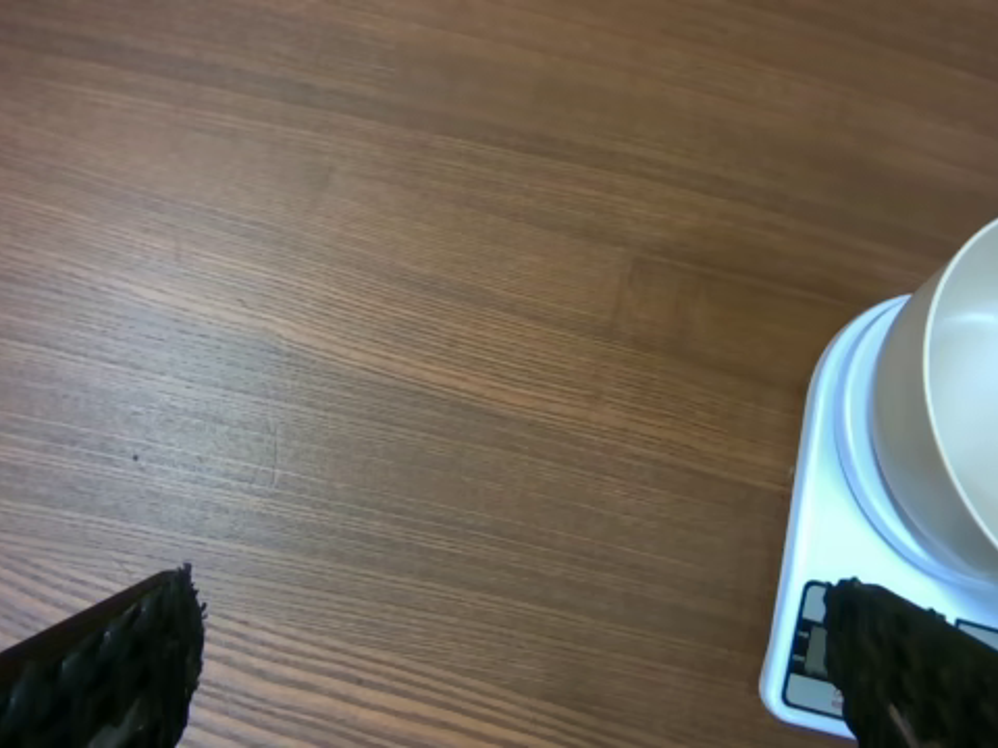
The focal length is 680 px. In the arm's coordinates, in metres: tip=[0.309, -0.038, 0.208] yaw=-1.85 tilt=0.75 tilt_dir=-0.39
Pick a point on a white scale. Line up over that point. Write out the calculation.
White scale: pixel (849, 530)
Spot straight below the gripper: (476, 587)
Error right in the picture ≈ 0.169 m
Error up in the picture ≈ 0.025 m
Picture right, in the arm's axes = (cos(yaw), sin(yaw)) = (cos(-1.85), sin(-1.85)) = (-0.276, -0.961)
Picture up, in the arm's axes = (-sin(yaw), cos(yaw)) = (0.961, -0.276)
Move = error right · picture right + error up · picture up = 0.169 · (-0.276, -0.961) + 0.025 · (0.961, -0.276) = (-0.023, -0.169) m
New position = tip + move = (0.309, -0.038) + (-0.023, -0.169) = (0.286, -0.207) m
Length of the move = √((-0.023)² + (-0.169)²) = 0.171 m
Lined up already (within 0.02 m)? 0.171 ≥ 0.02, so no
